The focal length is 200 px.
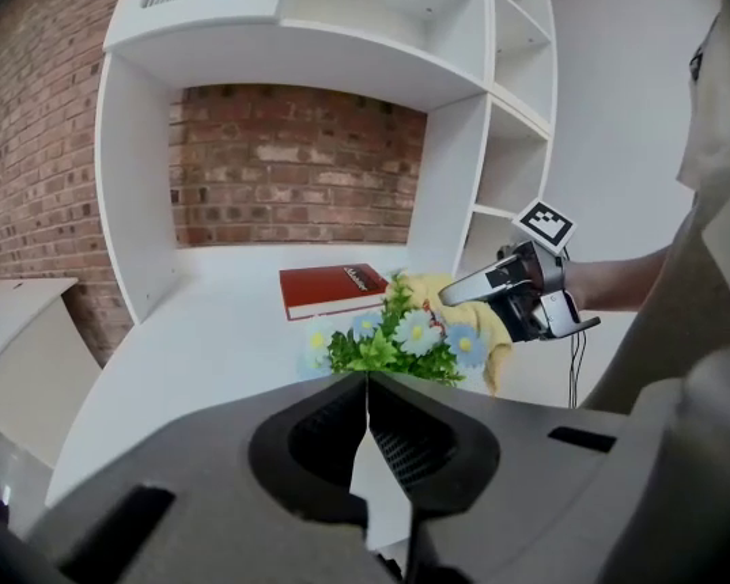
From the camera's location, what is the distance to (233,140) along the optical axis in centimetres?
41.3

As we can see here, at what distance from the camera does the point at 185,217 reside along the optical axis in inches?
18.54

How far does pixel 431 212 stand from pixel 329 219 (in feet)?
1.025

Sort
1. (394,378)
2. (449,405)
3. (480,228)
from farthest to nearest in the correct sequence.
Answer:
1. (480,228)
2. (394,378)
3. (449,405)

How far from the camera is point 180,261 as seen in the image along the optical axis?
452 mm

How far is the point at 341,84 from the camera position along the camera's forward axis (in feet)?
1.133

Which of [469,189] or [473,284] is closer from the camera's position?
[473,284]

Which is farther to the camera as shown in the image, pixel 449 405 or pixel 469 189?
pixel 469 189

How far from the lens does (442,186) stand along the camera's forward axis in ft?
1.522

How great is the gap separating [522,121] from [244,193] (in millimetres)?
762

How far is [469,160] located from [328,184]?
39.6 cm

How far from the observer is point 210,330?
33.3cm

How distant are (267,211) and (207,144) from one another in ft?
0.862

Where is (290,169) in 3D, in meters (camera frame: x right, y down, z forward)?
(-0.216, -0.349, 0.505)

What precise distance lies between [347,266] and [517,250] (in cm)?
43.6

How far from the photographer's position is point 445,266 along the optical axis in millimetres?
491

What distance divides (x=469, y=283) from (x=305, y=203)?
53.0 centimetres

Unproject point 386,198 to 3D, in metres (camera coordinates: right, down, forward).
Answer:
(0.073, -0.310, 0.637)

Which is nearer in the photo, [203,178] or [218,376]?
[218,376]

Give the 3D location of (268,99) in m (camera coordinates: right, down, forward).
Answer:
(-0.265, -0.513, 0.384)

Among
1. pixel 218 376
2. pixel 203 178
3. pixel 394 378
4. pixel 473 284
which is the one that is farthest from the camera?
pixel 203 178

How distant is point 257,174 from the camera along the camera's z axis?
1.588ft

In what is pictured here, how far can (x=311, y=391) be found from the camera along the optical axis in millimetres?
86
